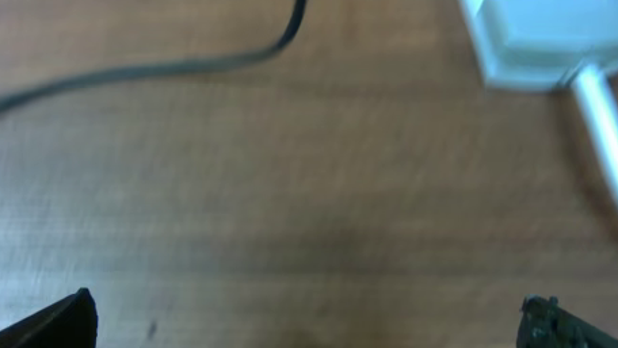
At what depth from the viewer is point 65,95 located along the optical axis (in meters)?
0.187

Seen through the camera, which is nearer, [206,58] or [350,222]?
[350,222]

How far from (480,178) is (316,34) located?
93 mm

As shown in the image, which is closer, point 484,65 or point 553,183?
point 553,183

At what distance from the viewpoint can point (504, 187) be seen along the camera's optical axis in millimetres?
157

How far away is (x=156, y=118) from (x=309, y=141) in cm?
6.4

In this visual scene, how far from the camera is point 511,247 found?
0.485 ft

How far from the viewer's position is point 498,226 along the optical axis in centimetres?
15.1

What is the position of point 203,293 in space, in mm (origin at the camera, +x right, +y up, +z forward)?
(-35, -40, 148)

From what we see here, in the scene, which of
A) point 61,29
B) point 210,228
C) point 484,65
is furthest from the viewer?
point 61,29

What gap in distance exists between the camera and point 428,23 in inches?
7.54

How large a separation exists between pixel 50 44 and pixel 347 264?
6.67 inches

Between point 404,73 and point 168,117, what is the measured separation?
0.099m

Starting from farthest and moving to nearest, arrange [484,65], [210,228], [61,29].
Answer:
1. [61,29]
2. [484,65]
3. [210,228]

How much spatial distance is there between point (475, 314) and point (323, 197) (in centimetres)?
6.3

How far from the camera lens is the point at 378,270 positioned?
0.485 feet

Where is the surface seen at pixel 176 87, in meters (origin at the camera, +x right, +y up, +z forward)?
(-0.056, 0.037, 0.185)

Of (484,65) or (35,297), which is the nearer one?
(35,297)

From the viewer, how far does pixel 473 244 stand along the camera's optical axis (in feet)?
0.490

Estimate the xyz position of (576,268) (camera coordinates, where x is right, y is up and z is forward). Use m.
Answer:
(0.087, -0.031, 0.144)

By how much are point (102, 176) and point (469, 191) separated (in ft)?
0.451

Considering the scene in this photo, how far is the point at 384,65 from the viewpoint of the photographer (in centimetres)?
18.3

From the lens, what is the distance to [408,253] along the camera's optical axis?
14.9cm
